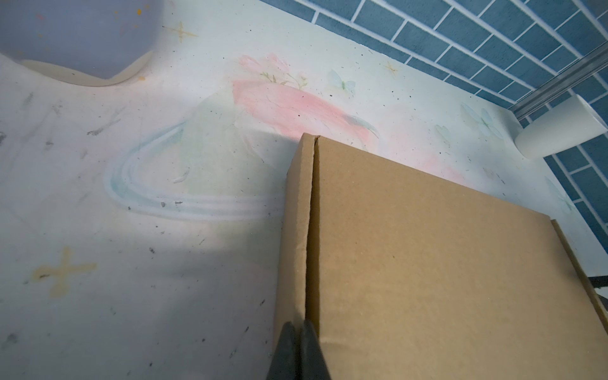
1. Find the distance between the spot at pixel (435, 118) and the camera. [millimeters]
Roughly 370 millimeters.
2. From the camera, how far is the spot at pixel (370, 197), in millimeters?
Roughly 135 millimeters from the viewpoint.
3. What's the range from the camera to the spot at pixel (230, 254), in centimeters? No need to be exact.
Approximately 14 centimeters.
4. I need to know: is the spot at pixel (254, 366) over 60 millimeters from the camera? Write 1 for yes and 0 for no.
1
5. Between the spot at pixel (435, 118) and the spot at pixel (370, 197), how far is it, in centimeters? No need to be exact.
It's about 33 centimeters.
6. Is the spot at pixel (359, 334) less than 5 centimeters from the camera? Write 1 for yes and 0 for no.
0
